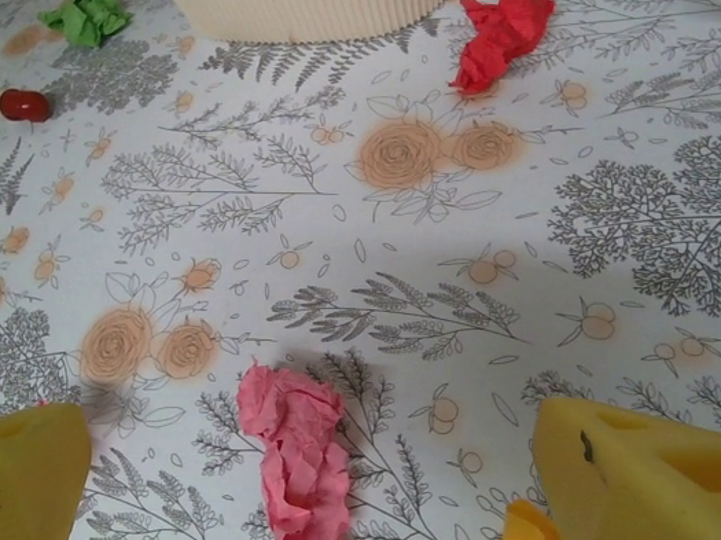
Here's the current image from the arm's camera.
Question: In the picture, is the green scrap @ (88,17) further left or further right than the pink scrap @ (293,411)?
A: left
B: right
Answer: A

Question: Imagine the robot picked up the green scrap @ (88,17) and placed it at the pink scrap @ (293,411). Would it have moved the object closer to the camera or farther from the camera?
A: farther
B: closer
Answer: B

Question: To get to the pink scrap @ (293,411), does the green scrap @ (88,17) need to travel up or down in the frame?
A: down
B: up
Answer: A

